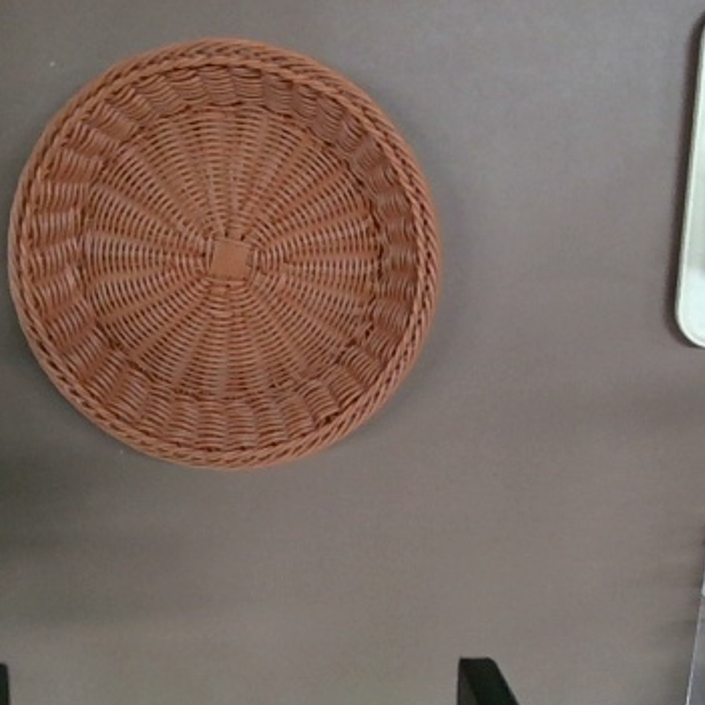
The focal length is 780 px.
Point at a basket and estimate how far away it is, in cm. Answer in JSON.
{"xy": [225, 225], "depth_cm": 56.3}
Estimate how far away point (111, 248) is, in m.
0.563
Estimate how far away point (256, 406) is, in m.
0.594
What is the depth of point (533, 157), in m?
0.588
